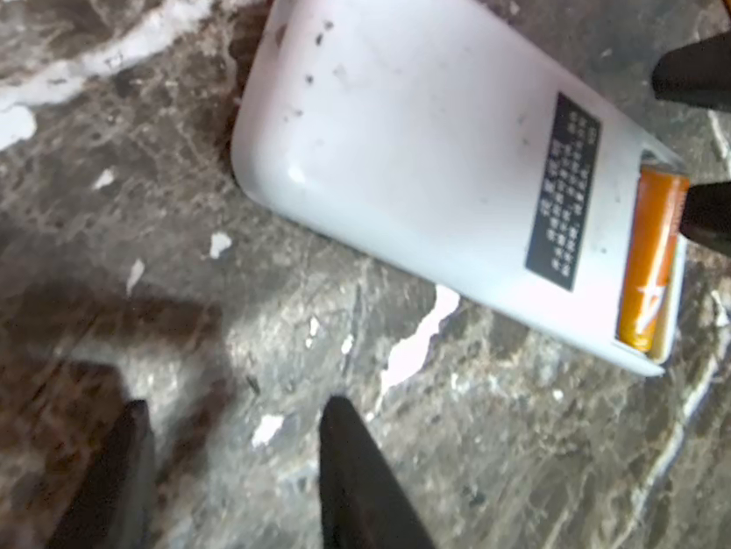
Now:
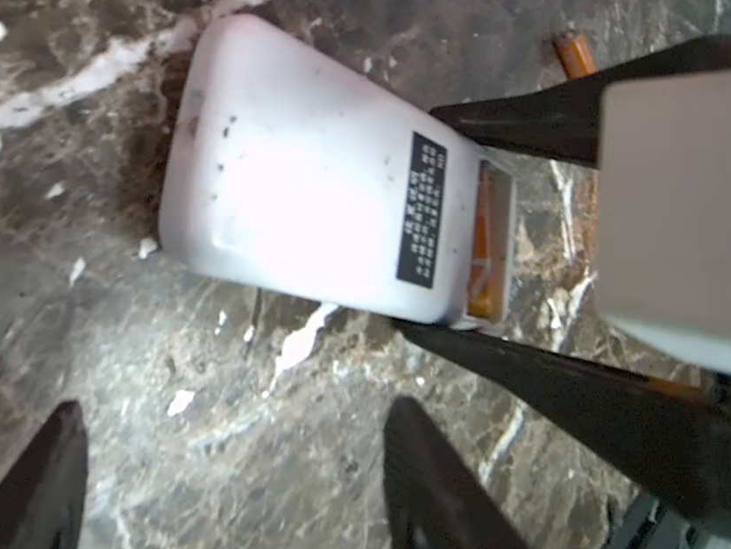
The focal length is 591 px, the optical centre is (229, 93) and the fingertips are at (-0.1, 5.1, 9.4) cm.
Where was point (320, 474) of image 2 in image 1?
[439, 509]
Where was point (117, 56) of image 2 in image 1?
[174, 12]
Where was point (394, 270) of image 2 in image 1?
[524, 257]
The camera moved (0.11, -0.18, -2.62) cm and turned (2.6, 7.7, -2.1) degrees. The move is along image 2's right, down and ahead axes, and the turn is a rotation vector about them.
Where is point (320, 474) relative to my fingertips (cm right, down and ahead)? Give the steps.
Same point in image 1: (439, 509)
Lens distortion: small
Corrected for the turn = (439, 509) rotated by (-2.6, -7.7, 2.1) degrees = (343, 540)
Disparity in y = 540 - 474 = 66 px
Pixels from centre = 540 - 93 = 447 px
Depth = (focal length × move down - pixels from centre × move ahead) / disparity = (591 × (-0.18) - 447 × (-2.62)) / 66 = (-106.38 - (-1171.14)) / 66 = 1064.76 / 66 = 16.1 cm
Right of the camera ≈ 2.5 cm
Down from the camera ≈ 9.7 cm
Offset = (right, down, depth) - fingertips = (2.5, 9.7, 16.1) - (-0.1, 5.1, 9.4) = (2.6, 4.6, 6.7) cm
Between the fingers? no
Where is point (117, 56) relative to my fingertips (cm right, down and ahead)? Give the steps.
Same point in image 1: (174, 12)
Lens distortion: small, but non-square pixels can throw off triangulation
Estimated depth ≈ 13.1 cm
Right of the camera = (x - centre x) × depth / focal length = (117 - 229) × 13.1 / 591 = -2.5 cm
Down from the camera = (y - centre y) × depth / focal length = (56 - 93) × 13.1 / 591 = -0.8 cm
Offset = (right, down, depth) - fingertips = (-2.5, -0.8, 13.1) - (-0.1, 5.1, 9.4) = (-2.4, -5.9, 3.7) cm
Between the fingers? no
